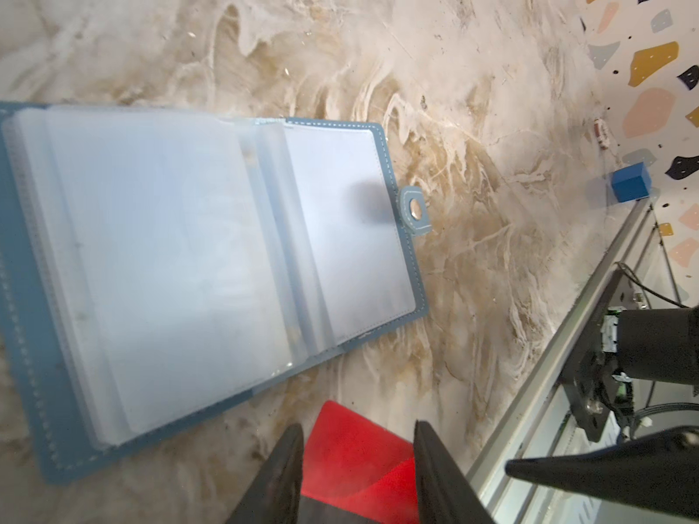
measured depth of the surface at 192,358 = 10 cm
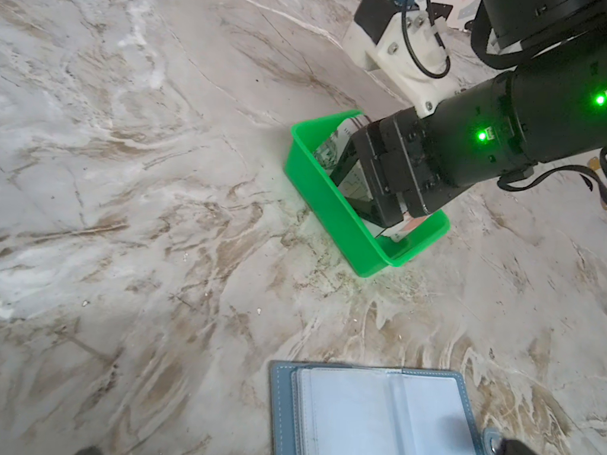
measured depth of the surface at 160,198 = 27 cm
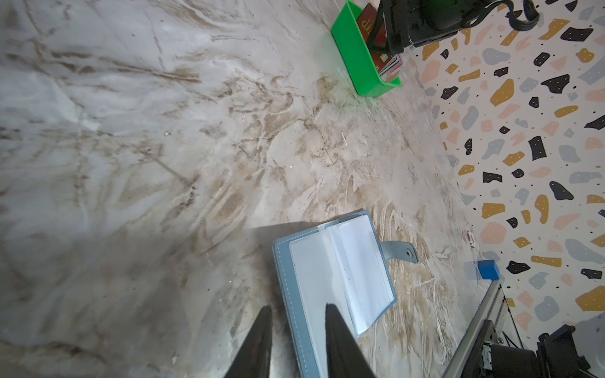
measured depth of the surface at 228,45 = 20 cm
